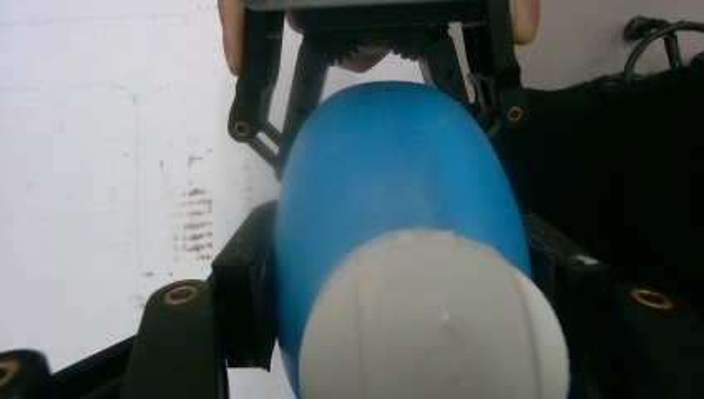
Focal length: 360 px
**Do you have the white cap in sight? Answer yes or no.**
yes

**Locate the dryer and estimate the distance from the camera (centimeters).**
I can't find the dryer in this picture.

